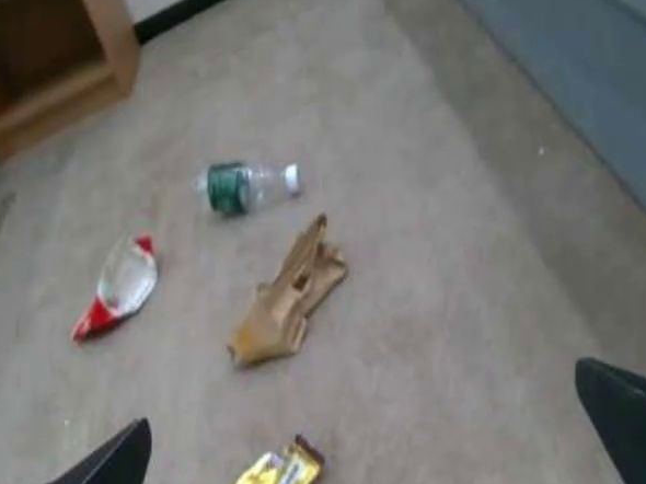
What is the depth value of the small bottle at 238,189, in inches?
33.1 in.
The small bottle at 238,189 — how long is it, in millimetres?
157 mm.
